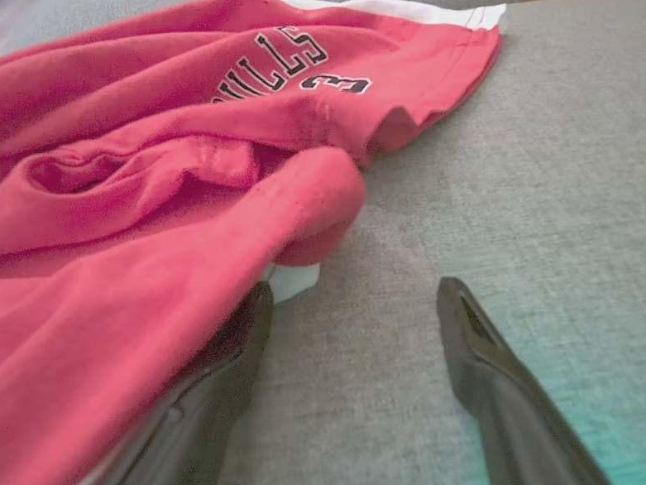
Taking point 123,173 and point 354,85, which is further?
point 354,85

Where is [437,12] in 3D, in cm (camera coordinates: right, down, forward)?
(5.8, -11.6, 20.7)

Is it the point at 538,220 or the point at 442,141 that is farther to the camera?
the point at 442,141

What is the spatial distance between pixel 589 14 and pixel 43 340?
0.911 ft

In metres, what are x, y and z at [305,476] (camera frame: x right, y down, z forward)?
(-0.004, 0.048, 0.081)

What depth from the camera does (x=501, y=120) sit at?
0.493ft

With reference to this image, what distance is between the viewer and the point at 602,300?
0.097 m

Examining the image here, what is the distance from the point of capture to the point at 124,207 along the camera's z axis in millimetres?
125

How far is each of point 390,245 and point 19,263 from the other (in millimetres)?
106

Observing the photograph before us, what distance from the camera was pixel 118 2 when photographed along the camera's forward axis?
0.411m

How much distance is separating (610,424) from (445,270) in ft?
0.165

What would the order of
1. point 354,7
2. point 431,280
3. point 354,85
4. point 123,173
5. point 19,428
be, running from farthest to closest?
point 354,7 > point 354,85 > point 123,173 > point 431,280 > point 19,428

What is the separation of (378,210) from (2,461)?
0.105m

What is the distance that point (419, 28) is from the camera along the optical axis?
0.205 m

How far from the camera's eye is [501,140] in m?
0.142

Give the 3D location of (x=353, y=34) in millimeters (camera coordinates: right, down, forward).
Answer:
(15, -100, 200)

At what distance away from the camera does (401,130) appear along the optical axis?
0.131 meters

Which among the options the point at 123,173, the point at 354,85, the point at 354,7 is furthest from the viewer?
the point at 354,7

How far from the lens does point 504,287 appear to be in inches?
4.04

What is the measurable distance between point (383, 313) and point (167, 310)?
50 mm

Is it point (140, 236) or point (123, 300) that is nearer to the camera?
point (123, 300)

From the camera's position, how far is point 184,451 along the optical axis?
6.5 cm

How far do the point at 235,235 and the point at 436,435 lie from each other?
61 mm
